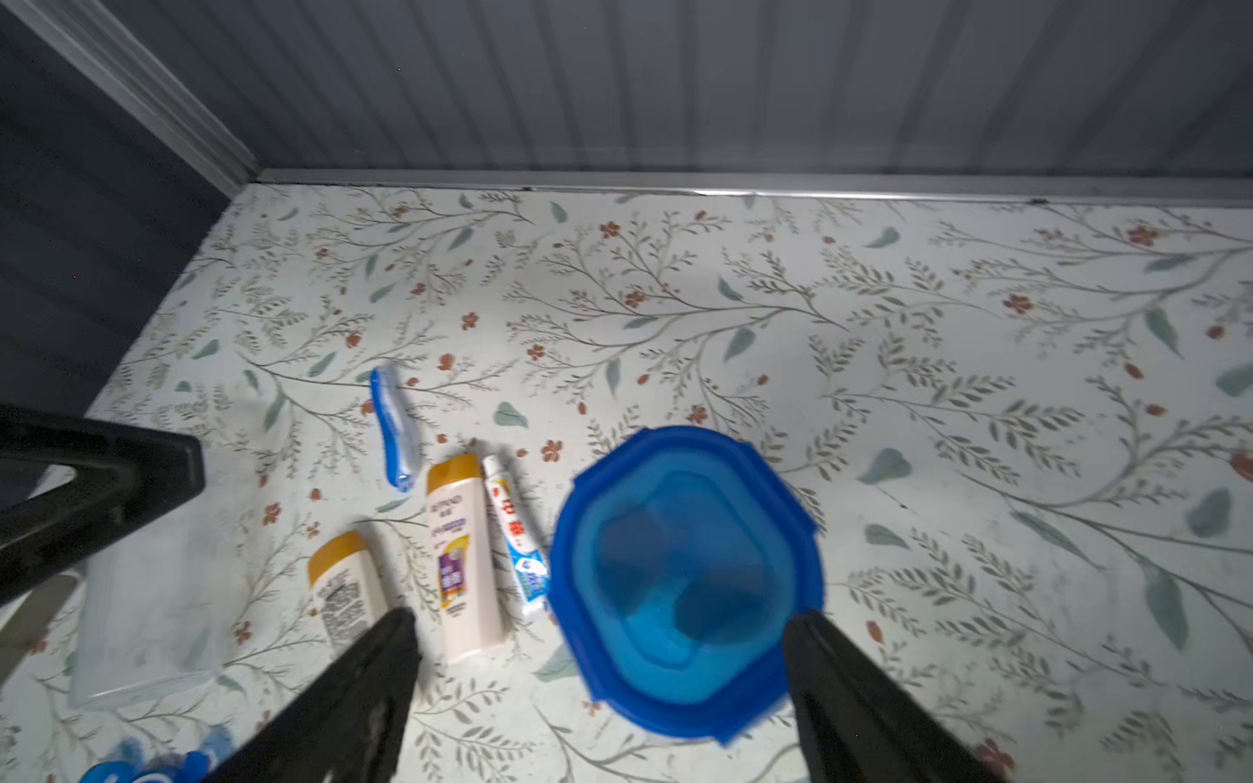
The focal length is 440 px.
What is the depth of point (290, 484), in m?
0.361
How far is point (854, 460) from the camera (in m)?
0.281
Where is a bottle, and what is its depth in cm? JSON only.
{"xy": [454, 479], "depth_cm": 30.8}
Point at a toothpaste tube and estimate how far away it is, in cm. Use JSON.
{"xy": [528, 569], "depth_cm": 28.7}
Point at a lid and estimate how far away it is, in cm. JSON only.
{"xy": [685, 552], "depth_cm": 14.4}
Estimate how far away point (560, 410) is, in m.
0.339
